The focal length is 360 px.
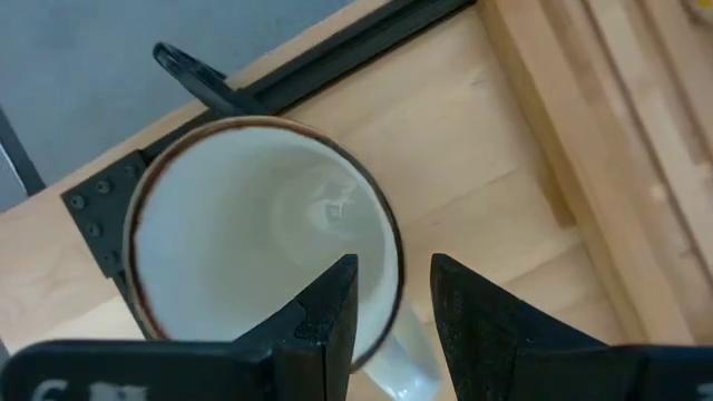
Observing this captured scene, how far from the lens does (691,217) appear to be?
8.28 inches

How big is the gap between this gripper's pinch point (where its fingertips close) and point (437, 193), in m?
0.123

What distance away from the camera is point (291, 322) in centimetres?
6.4

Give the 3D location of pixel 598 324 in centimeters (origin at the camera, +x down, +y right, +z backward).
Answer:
(7.5, 14.8, -22.1)

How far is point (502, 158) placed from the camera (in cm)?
21.9

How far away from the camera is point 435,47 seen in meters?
0.217

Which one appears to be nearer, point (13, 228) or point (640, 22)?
point (640, 22)

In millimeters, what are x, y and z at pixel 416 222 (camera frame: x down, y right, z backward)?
(11, 35, -226)

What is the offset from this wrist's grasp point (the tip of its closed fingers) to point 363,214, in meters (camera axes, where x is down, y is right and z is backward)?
(-0.013, -0.008, -0.105)

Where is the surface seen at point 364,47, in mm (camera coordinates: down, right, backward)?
(-93, 3, -214)

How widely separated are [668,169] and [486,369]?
217 millimetres

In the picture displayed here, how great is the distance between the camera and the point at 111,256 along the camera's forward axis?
0.741 feet

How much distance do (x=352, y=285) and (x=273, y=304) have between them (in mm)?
135

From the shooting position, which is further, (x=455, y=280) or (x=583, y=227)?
(x=583, y=227)

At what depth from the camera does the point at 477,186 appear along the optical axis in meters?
0.222

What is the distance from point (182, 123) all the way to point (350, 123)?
105 mm

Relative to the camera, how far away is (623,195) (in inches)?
8.34

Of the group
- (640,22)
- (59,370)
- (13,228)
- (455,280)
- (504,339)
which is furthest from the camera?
(13,228)

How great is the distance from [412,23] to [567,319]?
20.3cm

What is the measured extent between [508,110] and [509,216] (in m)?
0.064

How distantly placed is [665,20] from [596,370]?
252 mm

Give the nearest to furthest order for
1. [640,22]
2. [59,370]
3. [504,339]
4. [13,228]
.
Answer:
[59,370]
[504,339]
[640,22]
[13,228]

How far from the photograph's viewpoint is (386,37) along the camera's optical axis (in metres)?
0.212

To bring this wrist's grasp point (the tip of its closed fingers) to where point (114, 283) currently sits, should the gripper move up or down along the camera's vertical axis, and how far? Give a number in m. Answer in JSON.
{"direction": "down", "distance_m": 0.035}

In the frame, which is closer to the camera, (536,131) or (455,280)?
(455,280)

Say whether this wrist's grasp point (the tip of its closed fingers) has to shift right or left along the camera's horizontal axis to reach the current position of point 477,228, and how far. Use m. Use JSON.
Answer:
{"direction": "right", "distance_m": 0.063}

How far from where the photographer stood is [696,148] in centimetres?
20.8
